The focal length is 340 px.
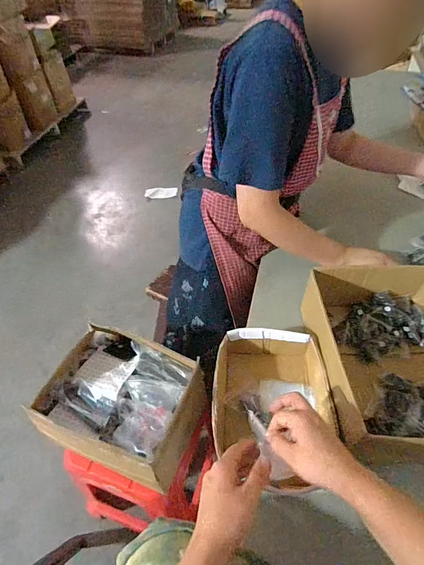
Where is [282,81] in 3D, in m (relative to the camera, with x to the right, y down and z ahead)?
(0.124, -0.355, 0.600)

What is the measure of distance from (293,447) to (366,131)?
201.2cm

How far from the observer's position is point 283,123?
2.105 feet

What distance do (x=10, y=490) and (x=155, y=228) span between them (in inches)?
67.15

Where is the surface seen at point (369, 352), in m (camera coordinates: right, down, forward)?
(0.304, 0.136, 0.657)

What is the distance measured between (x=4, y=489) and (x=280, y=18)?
1748 millimetres

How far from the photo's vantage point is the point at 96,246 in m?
2.411

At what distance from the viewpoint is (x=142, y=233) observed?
95.96 inches

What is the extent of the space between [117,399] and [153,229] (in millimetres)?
1843

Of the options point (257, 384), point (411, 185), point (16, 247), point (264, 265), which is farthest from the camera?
point (16, 247)

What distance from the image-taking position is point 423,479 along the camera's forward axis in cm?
48.8

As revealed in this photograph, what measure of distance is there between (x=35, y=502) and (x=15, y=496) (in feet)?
0.288

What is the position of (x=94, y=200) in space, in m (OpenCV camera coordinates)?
(-0.951, -0.662, 2.758)

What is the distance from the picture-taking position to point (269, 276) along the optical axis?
820 mm

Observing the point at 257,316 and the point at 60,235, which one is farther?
the point at 60,235

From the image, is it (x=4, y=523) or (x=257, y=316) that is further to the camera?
(x=4, y=523)

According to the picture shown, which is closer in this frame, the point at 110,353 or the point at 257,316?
the point at 257,316

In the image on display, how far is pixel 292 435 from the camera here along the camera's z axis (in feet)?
1.379

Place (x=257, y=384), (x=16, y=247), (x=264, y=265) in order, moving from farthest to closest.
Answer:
(x=16, y=247), (x=264, y=265), (x=257, y=384)

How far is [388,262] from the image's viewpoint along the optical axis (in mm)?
783

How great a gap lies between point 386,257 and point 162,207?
2.156 m

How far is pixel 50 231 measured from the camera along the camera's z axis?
2565mm

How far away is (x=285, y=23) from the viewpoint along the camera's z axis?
0.561m
